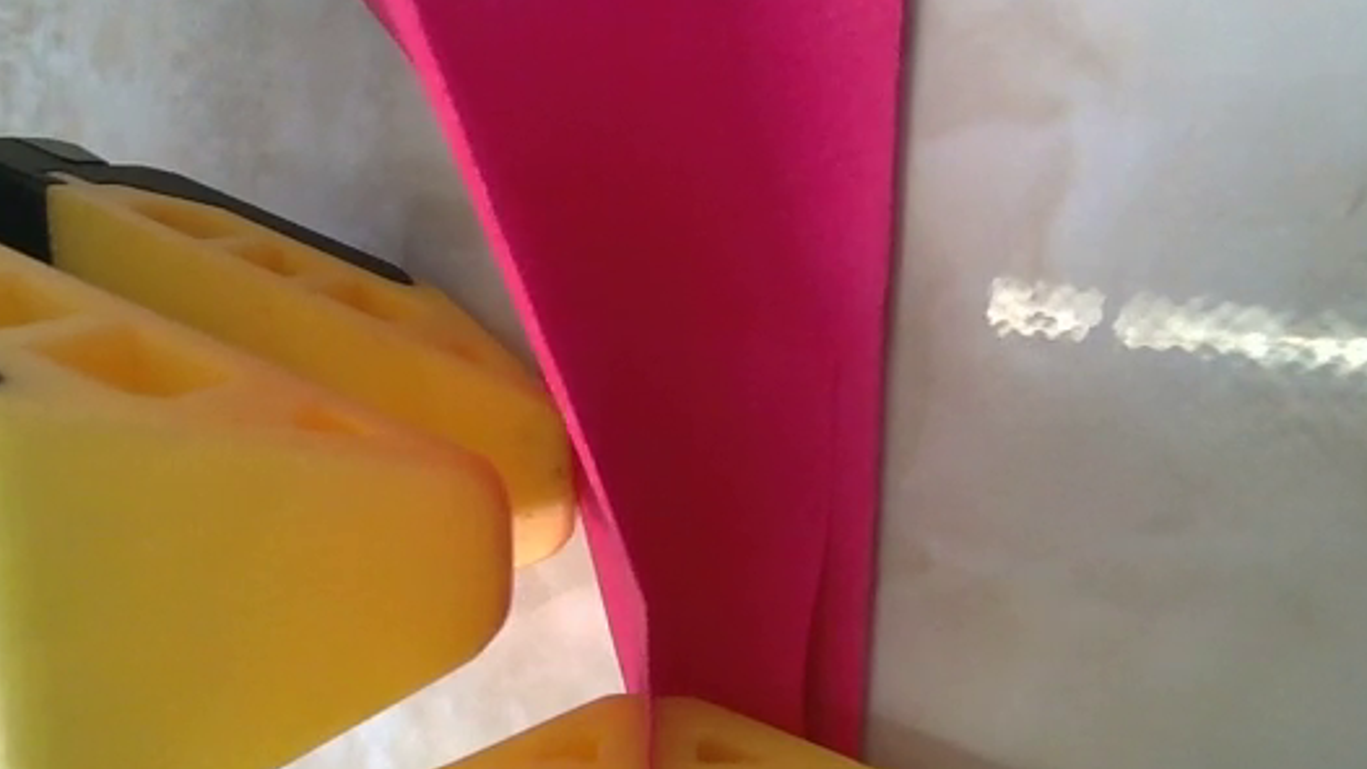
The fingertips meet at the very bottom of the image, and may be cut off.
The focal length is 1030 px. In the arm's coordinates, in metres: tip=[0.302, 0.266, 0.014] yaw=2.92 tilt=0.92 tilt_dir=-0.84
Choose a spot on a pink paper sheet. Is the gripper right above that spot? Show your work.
Pink paper sheet: pixel (664, 170)
Spot straight below the gripper: (657, 747)
Error right in the image ~ 0.007 m
Error up in the image ~ 0.051 m
Image right, in the arm's axes = (cos(yaw), sin(yaw)) = (cos(2.92), sin(2.92)) = (-0.976, 0.220)
Image up, in the arm's axes = (-sin(yaw), cos(yaw)) = (-0.220, -0.976)
Move = error right * image right + error up * image up = 0.007 * (-0.976, 0.220) + 0.051 * (-0.220, -0.976) = (-0.018, -0.048) m
New position = tip + move = (0.302, 0.266) + (-0.018, -0.048) = (0.284, 0.218) m
Length of the move = sqrt((-0.018)**2 + (-0.048)**2) = 0.051 m
Lined up (within 0.02 m)? 0.051 >= 0.02, so no
